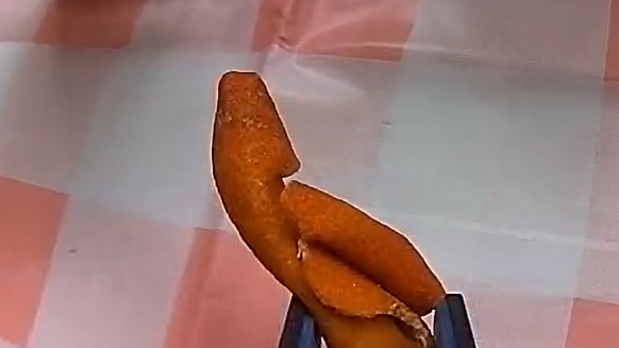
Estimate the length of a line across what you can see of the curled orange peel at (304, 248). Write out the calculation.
Actual size ≈ 1.9 cm
Endpoints: (272, 274), (356, 208)
Apparent size = √((356 − 272)² + (274 − 208)²) = 107 px
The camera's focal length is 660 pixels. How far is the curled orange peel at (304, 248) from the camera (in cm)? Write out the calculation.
Depth = focal length × actual size ÷ apparent size = 660 × 1.9 ÷ 107 = 11.7 cm
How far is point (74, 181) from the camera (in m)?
0.210
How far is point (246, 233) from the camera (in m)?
0.115
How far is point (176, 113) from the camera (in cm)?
20.5
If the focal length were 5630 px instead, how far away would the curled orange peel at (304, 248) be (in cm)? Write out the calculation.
Depth = focal length × actual size ÷ apparent size = 5630 × 1.9 ÷ 107 = 100.0 cm
